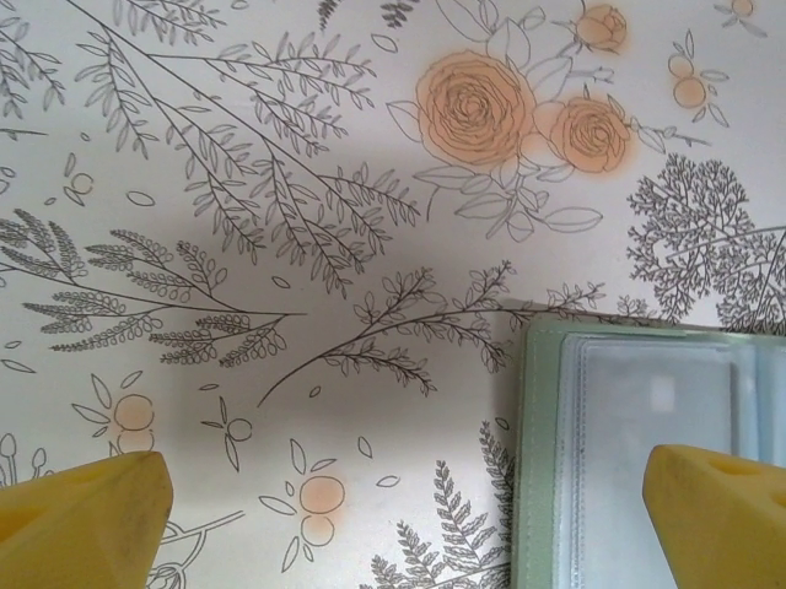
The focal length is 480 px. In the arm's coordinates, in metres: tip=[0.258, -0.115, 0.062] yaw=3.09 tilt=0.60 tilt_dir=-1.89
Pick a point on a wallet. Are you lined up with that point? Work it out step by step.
Wallet: pixel (612, 392)
Going straight down, the gripper lands at: (376, 431)
Gap right in the image: about 0.076 m
Gap up in the image: about 0.010 m
Image right, in the arm's axes = (cos(yaw), sin(yaw)) = (cos(3.09), sin(3.09)) = (-0.999, 0.052)
Image up, in the arm's axes = (-sin(yaw), cos(yaw)) = (-0.052, -0.999)
Move = gap right * image right + gap up * image up = 0.076 * (-0.999, 0.052) + 0.010 * (-0.052, -0.999) = (-0.076, -0.006) m
Goal = tip + move = (0.258, -0.115) + (-0.076, -0.006) = (0.182, -0.121) m
Length of the move = sqrt((-0.076)^2 + (-0.006)^2) = 0.076 m
Lined up (within 0.02 m)? 0.076 >= 0.02, so no
